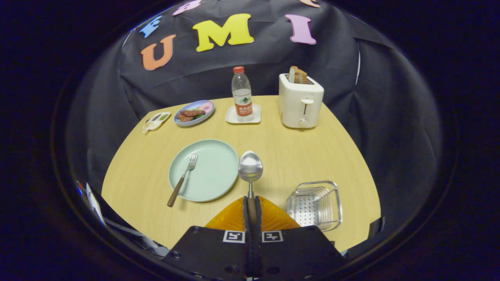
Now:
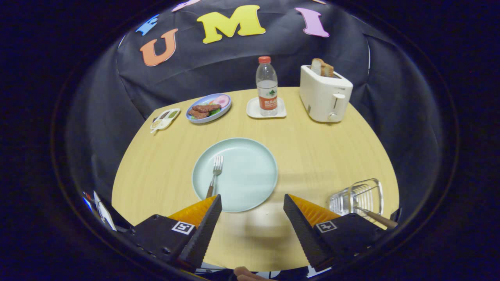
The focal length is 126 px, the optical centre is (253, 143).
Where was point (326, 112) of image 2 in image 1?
[296, 118]
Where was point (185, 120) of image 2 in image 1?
[173, 122]
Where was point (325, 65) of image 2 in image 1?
[299, 72]
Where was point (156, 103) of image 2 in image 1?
[150, 105]
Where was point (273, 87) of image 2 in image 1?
[246, 94]
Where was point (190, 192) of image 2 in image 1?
[167, 184]
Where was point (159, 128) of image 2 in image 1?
[150, 129]
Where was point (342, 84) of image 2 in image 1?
[312, 90]
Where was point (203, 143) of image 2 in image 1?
[184, 143]
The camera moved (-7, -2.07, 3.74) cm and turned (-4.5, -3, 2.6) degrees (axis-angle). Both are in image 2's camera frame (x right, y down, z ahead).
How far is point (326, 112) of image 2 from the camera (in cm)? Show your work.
In image 1: (296, 118)
Lens distortion: too large to triangulate
Depth by eye: about 33.4 cm
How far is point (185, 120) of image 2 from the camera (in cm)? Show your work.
In image 1: (173, 122)
Lens distortion: too large to triangulate
Depth by eye: about 50.3 cm
